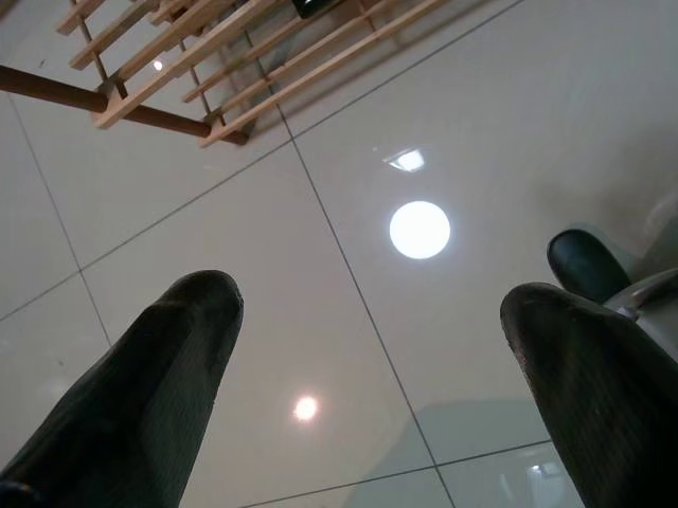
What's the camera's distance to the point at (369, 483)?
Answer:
74.4 centimeters.
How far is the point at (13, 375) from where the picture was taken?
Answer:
Estimated at 111.5 centimeters.
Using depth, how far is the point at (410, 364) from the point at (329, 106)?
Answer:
Just about 44.2 centimeters.
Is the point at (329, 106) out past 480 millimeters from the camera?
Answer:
Yep
